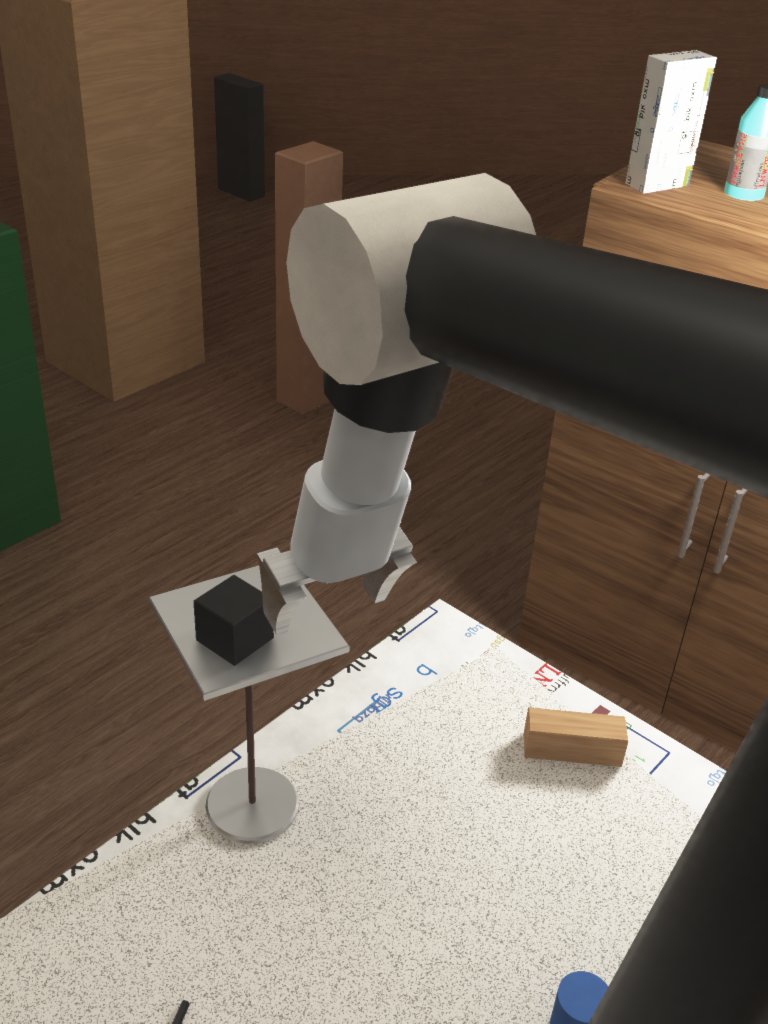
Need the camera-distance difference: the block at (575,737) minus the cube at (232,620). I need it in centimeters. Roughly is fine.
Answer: Approximately 24 centimeters.
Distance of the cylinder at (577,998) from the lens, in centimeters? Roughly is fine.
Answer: That's 84 centimeters.
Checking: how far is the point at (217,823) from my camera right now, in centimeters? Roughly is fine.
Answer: The depth is 100 centimeters.
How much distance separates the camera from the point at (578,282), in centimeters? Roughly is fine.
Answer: I'd say 40 centimeters.
